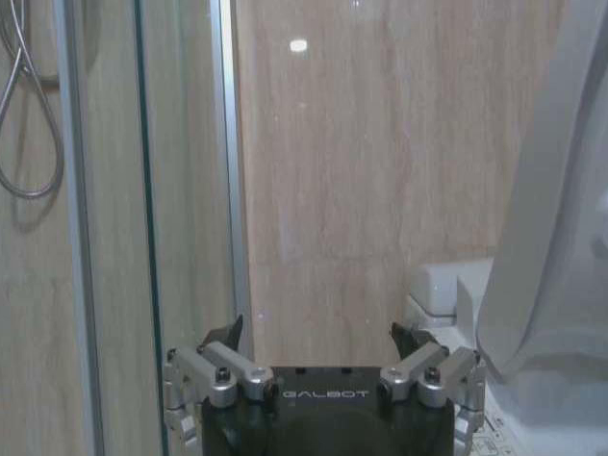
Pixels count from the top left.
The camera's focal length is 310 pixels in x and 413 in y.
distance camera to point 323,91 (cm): 74.7
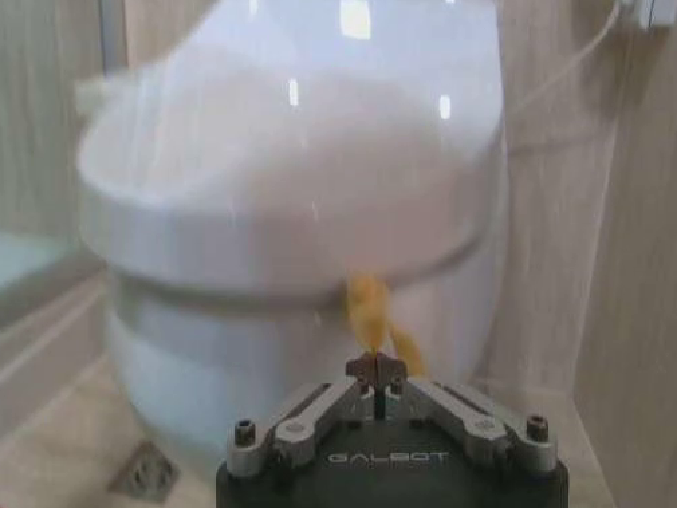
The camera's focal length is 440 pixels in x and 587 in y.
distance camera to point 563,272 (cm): 86.4
